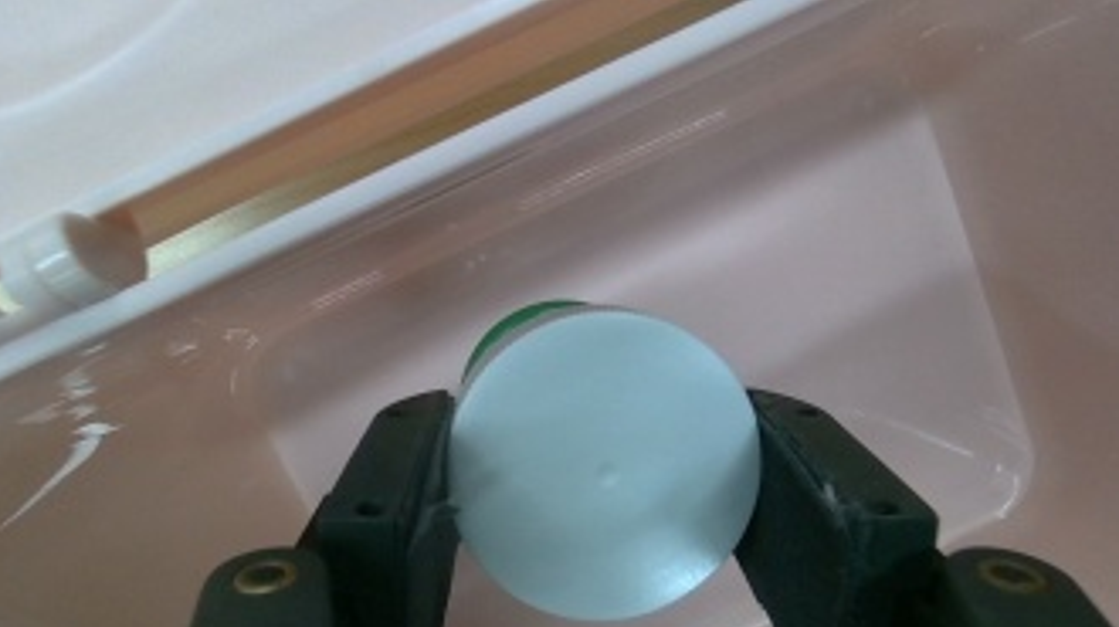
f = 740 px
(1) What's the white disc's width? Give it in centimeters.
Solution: Best guess: 3.9 cm.
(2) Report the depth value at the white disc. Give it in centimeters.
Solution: Roughly 9.2 cm from the viewpoint.
